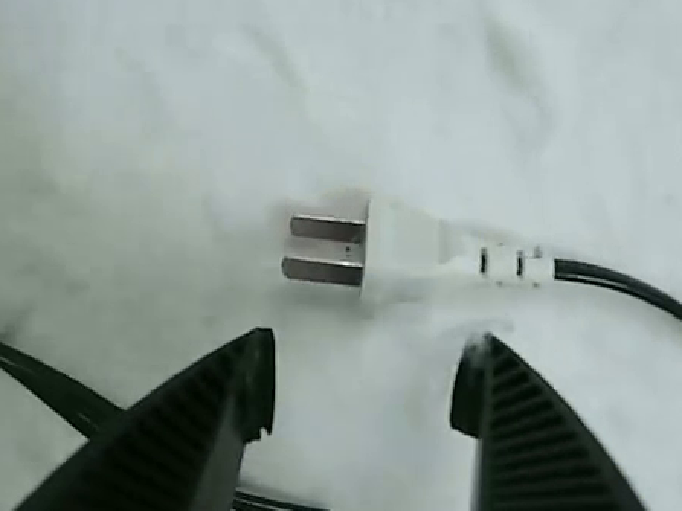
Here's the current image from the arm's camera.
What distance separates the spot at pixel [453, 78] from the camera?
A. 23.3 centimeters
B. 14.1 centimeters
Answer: B
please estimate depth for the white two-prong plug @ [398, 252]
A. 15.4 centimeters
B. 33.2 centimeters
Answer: A
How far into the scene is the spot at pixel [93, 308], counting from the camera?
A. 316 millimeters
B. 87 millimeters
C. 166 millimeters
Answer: C
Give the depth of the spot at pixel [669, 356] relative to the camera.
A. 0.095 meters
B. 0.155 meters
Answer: B
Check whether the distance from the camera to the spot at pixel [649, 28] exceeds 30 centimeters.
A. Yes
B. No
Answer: B
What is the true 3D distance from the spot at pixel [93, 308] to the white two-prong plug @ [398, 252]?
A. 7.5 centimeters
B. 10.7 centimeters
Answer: A
